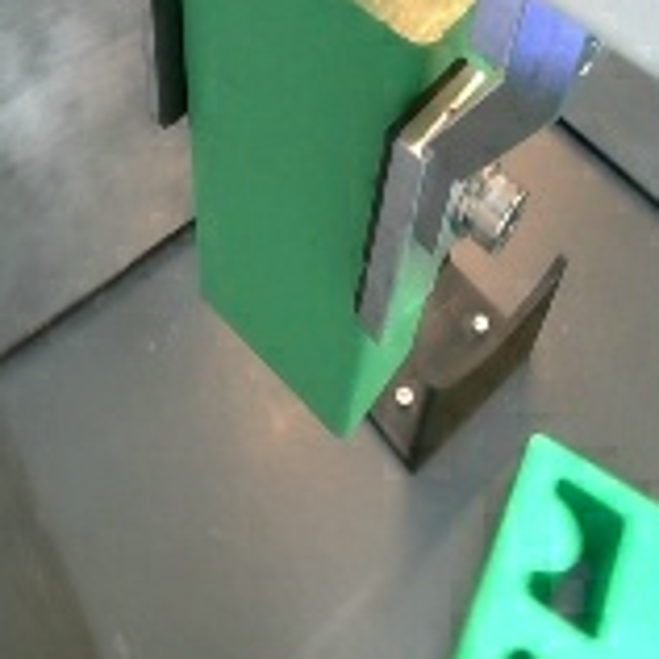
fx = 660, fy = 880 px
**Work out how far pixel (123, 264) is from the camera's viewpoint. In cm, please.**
48.2 cm.

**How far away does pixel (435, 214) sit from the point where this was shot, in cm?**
12.7 cm.

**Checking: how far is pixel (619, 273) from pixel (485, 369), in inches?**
6.8 in.

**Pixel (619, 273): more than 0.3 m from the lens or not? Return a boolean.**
True

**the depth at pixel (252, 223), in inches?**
6.9 in.

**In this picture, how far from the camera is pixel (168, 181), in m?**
0.499 m.

